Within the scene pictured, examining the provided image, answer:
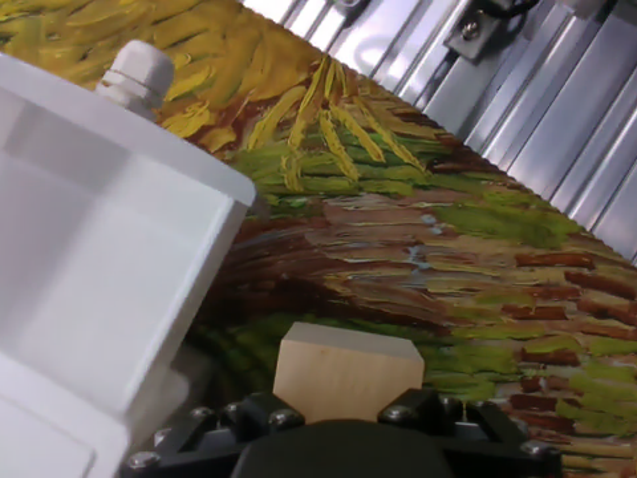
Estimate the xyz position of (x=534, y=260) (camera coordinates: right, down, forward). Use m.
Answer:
(0.163, 0.017, 0.446)

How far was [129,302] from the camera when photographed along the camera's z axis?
0.341 m

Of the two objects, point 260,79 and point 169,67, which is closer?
point 169,67

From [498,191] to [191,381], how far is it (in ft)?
0.843

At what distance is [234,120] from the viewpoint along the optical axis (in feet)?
1.496

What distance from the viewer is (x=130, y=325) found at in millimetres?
338

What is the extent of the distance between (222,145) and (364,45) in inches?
5.20

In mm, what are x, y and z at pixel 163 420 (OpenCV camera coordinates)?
(-82, 96, 325)

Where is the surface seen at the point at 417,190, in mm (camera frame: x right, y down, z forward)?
(75, -37, 451)

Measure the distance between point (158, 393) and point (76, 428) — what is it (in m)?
0.081

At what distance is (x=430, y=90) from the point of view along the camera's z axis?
1.488 ft

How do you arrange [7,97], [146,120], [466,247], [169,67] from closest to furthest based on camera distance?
[146,120] < [169,67] < [7,97] < [466,247]

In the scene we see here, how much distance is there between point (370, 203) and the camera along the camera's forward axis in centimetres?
45.1

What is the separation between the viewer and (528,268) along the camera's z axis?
1.465ft

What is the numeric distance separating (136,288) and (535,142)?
307mm

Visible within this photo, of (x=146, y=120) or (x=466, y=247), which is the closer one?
(x=146, y=120)

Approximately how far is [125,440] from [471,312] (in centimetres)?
27.7

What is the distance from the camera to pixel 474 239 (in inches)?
17.65

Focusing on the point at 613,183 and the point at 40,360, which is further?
the point at 613,183

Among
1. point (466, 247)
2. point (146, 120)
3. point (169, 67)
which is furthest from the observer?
point (466, 247)

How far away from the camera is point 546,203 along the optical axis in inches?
17.47

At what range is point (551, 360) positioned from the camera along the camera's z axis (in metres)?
0.444

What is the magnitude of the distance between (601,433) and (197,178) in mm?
357
